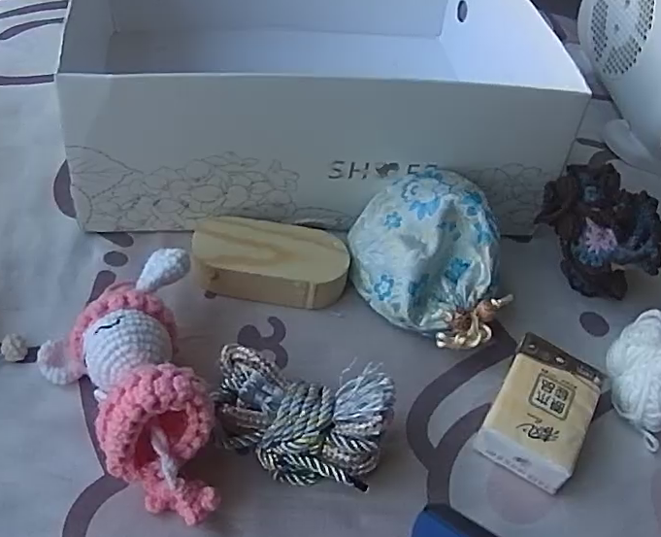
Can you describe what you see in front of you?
Several small items are spread out on a pale cloth with dark swirling patterns, in front of an open white box. They include a crocheted doll, a wooden piece with rounded ends, a drawstring pouch, a bundle of cord, a tissue pack and some white yarn. A dark crocheted item and part of a white object with small holes are on the right.
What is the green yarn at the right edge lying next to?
The yarn is white, not green; it's beside the tissue pack.
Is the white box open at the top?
Yes, it's open.
How much distance separates the camera from the yellow tissue pack near column 544, row 411?
About 36.2 cm
I'm wondering how far the pink crochet bunny doll near column 141, row 382 is from point column 247, row 233.
About 14.3 cm
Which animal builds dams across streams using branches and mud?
Beavers build dams across streams using branches and mud.
